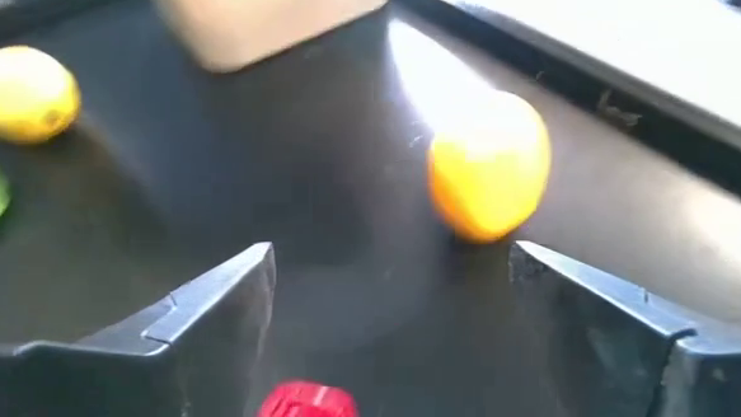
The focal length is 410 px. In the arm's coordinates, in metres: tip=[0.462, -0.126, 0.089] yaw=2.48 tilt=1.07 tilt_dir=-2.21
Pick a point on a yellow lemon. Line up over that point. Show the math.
Yellow lemon: at (18, 90)
Where the gripper would land: (395, 367)
Error right in the picture ≈ -0.217 m
Error up in the picture ≈ 0.142 m
Picture right, in the arm's axes = (cos(yaw), sin(yaw)) = (cos(2.48), sin(2.48)) = (-0.789, 0.614)
Picture up, in the arm's axes = (-sin(yaw), cos(yaw)) = (-0.614, -0.789)
Move = error right · picture right + error up · picture up = -0.217 · (-0.789, 0.614) + 0.142 · (-0.614, -0.789) = (0.084, -0.245) m
Target = tip + move = (0.462, -0.126) + (0.084, -0.245) = (0.546, -0.371) m
Distance to move = √(0.084² + (-0.245)²) = 0.259 m
Already lined up (within 0.02 m)? 0.259 ≥ 0.02, so no
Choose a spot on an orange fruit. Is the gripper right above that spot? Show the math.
Orange fruit: at (489, 150)
Where the gripper would land: (395, 367)
Error right in the picture ≈ 0.044 m
Error up in the picture ≈ 0.076 m
Picture right, in the arm's axes = (cos(yaw), sin(yaw)) = (cos(2.48), sin(2.48)) = (-0.789, 0.614)
Picture up, in the arm's axes = (-sin(yaw), cos(yaw)) = (-0.614, -0.789)
Move = error right · picture right + error up · picture up = 0.044 · (-0.789, 0.614) + 0.076 · (-0.614, -0.789) = (-0.081, -0.033) m
Target = tip + move = (0.462, -0.126) + (-0.081, -0.033) = (0.381, -0.159) m
Distance to move = √((-0.081)² + (-0.033)²) = 0.087 m
Lined up (within 0.02 m)? 0.087 ≥ 0.02, so no
